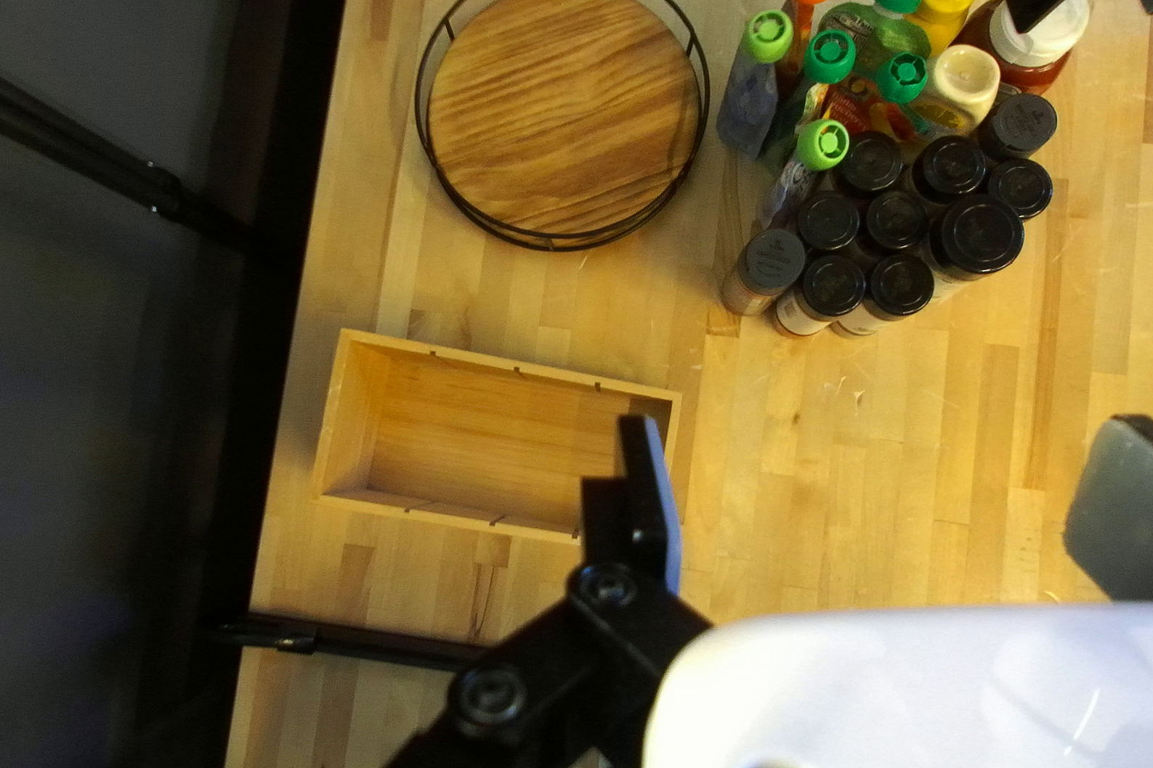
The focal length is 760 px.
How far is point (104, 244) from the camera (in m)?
0.65
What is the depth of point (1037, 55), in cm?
50.3
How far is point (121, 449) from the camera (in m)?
0.68
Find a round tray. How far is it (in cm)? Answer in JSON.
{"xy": [560, 91], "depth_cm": 64.2}
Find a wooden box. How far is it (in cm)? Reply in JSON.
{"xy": [468, 434], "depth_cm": 63.9}
